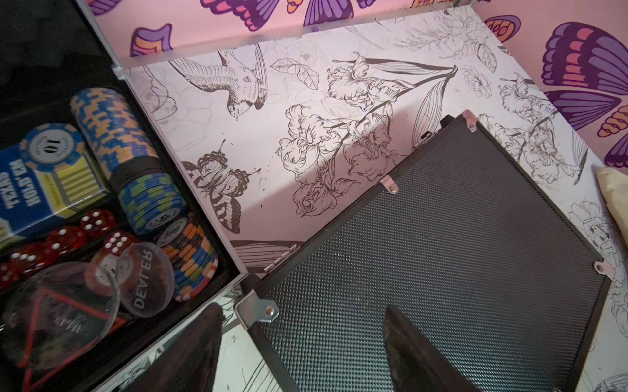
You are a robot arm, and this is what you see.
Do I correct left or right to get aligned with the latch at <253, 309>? left
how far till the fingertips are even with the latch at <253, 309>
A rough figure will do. approximately 3 cm
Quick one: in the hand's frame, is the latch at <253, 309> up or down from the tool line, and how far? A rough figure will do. down: 4 cm
